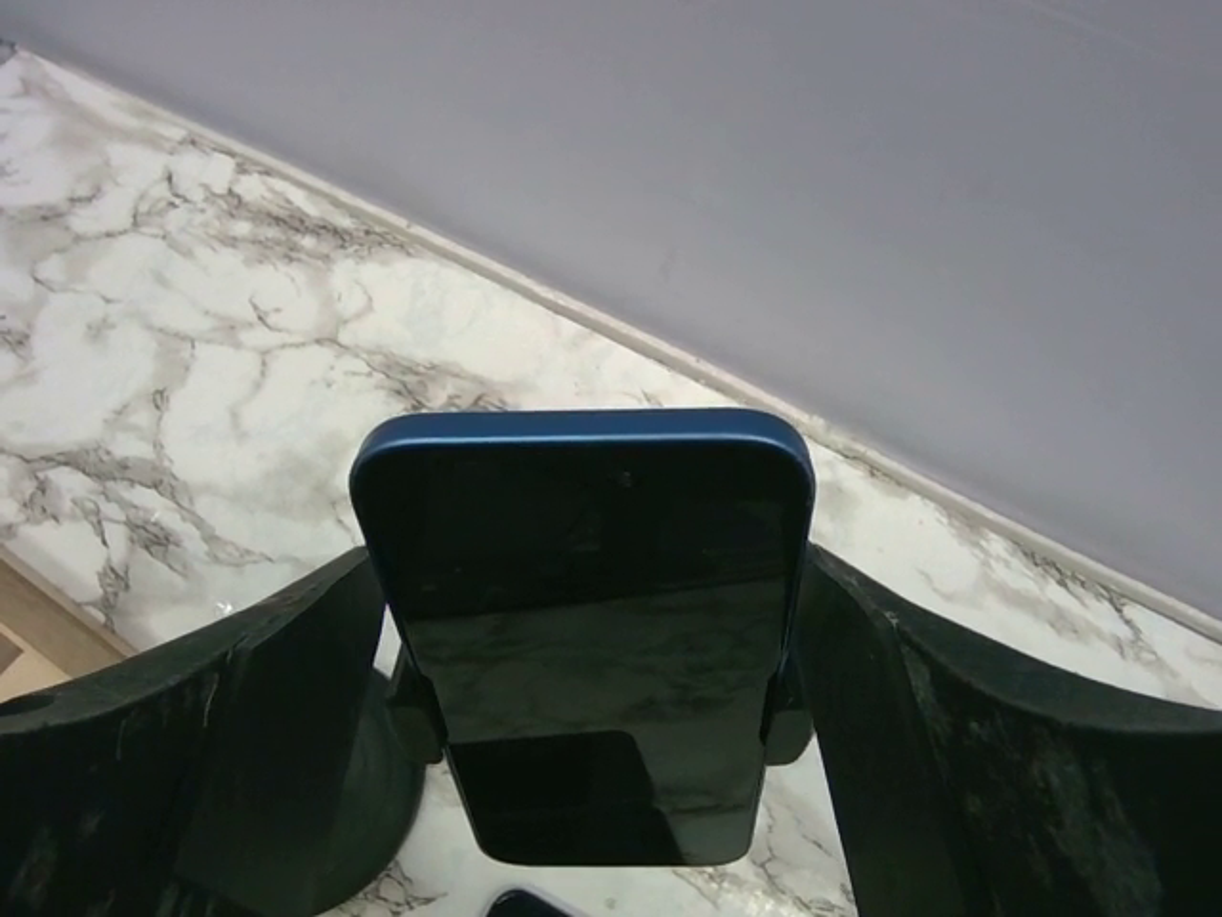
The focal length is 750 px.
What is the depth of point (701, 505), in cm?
11.4
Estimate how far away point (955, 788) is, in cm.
7.4
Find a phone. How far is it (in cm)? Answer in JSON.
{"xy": [587, 568], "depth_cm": 12.1}
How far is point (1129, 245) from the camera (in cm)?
25.7
